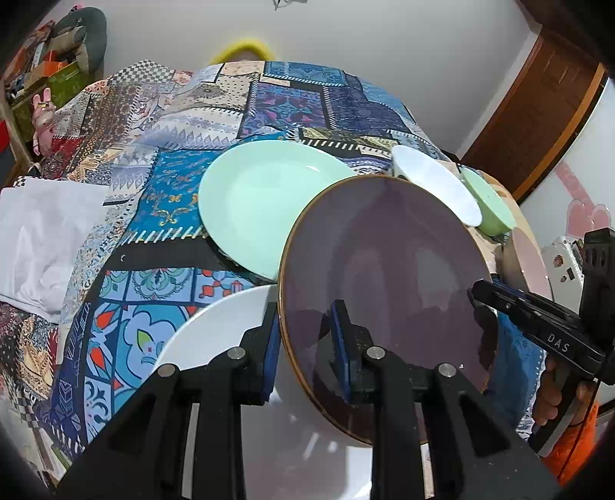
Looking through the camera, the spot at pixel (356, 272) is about 14.4 cm away.
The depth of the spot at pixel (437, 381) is 6.2 cm.
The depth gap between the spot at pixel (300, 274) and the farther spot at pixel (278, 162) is 12.8 cm.
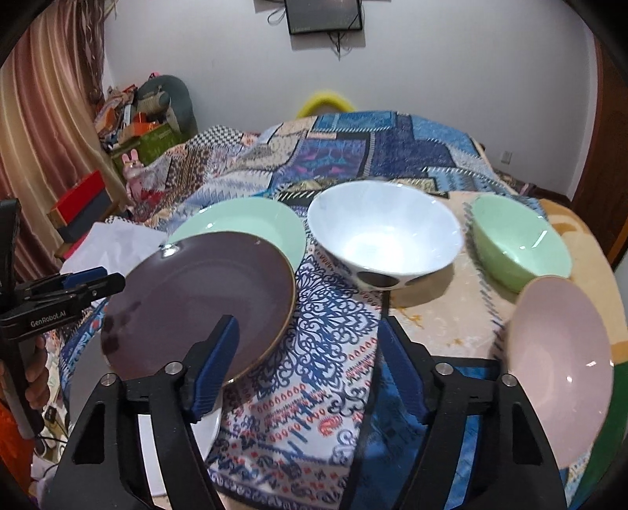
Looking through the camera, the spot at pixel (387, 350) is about 9.7 cm away.
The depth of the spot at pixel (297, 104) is 124.5 cm.
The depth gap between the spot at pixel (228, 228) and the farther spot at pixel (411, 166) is 13.8 cm.
